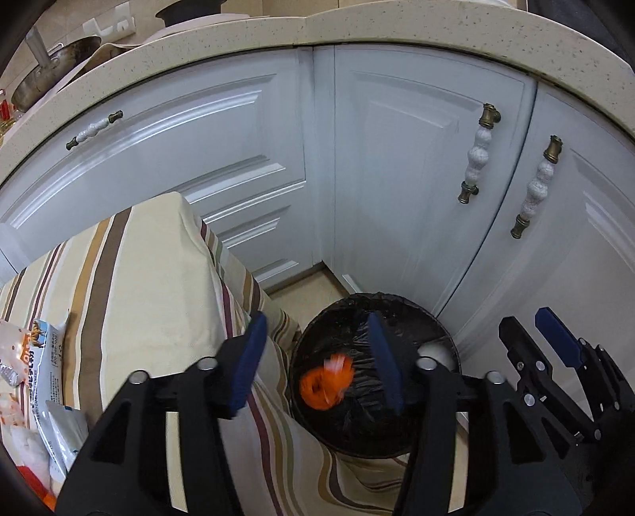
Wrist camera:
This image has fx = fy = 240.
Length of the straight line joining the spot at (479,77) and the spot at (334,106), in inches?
Just about 11.5 inches.

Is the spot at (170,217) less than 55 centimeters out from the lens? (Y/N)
Y

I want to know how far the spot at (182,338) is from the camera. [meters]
About 0.130 meters.

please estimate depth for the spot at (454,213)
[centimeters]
28.2 centimeters or so.

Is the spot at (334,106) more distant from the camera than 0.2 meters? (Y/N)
Y

